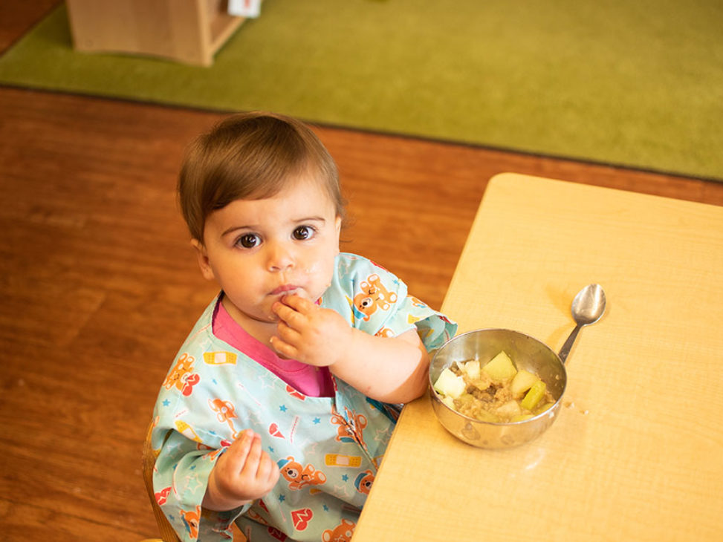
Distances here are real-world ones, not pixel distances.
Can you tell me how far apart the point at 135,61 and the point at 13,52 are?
1.52 feet

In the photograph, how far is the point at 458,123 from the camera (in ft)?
8.57

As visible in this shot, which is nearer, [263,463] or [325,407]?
[263,463]

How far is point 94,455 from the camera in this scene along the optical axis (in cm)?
172

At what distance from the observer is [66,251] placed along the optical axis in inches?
87.1

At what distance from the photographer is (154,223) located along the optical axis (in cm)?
229

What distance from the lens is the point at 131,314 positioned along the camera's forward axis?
2030mm

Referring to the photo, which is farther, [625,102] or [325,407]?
[625,102]

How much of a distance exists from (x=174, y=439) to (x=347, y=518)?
271 mm

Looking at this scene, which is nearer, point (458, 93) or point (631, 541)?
point (631, 541)

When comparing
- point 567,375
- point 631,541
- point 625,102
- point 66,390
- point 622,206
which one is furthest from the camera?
point 625,102

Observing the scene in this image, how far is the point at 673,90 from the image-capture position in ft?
8.99

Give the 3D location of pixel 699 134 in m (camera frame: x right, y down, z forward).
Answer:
(1.06, -0.43, 2.53)

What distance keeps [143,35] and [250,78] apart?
1.49 feet

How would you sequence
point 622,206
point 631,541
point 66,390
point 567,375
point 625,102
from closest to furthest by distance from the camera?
point 631,541, point 567,375, point 622,206, point 66,390, point 625,102

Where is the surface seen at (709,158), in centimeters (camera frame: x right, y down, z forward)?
(104, -34, 243)

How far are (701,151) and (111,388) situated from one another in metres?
1.83

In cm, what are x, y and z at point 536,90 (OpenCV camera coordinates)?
(60, -61, 276)

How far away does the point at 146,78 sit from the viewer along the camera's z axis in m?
2.87

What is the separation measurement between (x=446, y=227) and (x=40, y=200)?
46.4 inches

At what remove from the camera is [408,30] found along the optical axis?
10.2ft

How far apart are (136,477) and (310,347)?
40.5 inches

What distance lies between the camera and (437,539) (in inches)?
27.4
